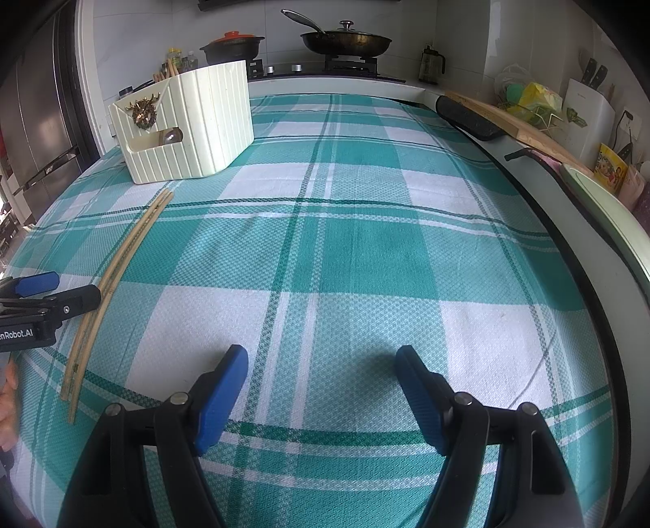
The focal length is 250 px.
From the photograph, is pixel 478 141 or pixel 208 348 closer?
pixel 208 348

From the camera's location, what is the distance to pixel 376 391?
108 mm

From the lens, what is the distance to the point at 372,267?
155mm

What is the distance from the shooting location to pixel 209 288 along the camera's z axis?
146 mm

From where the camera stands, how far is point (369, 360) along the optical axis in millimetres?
118

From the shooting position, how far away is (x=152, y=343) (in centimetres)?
12.1

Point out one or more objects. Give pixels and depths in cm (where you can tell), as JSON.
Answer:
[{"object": "lidded frying pan", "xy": [347, 40]}, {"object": "dark pot", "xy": [233, 46]}, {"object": "teal-and-white checked cloth", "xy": [345, 252], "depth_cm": 16.4}]

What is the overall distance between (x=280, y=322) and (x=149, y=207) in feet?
0.657

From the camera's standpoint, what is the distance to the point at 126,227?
0.192 metres

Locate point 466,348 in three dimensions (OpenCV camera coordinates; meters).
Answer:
(0.081, 0.038, 0.118)

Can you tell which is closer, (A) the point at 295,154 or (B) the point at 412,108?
(A) the point at 295,154

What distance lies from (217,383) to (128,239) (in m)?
0.183

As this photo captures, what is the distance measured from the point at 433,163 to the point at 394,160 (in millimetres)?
54

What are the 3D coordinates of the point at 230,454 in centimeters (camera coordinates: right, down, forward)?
(-4.0, 7.8, 8.8)

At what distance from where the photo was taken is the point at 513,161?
0.746 ft

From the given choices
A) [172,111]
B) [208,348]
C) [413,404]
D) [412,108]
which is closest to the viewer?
[413,404]

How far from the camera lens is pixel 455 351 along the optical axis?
118 millimetres

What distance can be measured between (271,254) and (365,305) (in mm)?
70
